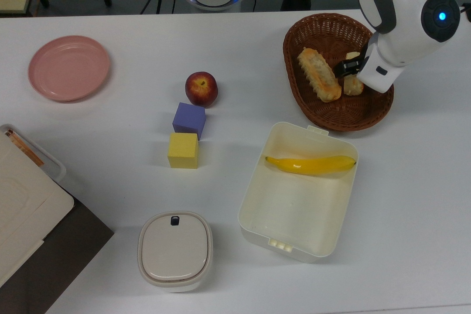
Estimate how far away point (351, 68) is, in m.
0.875
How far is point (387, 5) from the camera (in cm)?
63.2
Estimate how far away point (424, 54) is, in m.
0.651
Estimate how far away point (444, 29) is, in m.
0.599
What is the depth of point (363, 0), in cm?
67.2
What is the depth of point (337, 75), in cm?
87.5
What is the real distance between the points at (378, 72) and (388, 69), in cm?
1.8
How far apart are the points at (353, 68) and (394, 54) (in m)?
0.188
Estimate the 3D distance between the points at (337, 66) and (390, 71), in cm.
15.0
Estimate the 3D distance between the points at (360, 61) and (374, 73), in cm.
9.3
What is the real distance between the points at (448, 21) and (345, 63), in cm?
25.7
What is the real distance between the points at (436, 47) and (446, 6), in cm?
6.2
